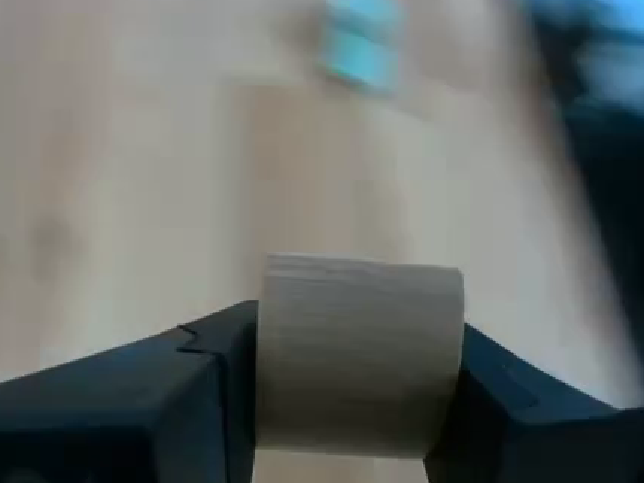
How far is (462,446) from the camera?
7.4 cm

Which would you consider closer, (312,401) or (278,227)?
(312,401)

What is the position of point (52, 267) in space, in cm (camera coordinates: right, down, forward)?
(-14.9, 1.4, 25.6)

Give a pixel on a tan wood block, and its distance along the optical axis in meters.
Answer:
(357, 357), 0.082 meters

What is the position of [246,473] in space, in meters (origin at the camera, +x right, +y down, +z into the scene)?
(-0.013, 0.040, 0.083)

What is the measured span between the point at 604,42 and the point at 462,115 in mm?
164

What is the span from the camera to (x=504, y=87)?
375 millimetres

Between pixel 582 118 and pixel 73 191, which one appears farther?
pixel 582 118

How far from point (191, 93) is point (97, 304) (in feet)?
0.498

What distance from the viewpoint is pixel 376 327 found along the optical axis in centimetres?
8.2

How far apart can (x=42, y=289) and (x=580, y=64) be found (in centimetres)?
42.3

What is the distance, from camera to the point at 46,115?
11.36 inches

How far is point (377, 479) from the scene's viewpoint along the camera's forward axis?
25.1 centimetres

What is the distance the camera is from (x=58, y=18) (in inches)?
12.50

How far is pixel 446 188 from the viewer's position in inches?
12.93

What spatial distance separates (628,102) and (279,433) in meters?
0.421

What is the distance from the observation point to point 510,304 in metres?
0.305

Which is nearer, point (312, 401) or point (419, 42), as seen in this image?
point (312, 401)
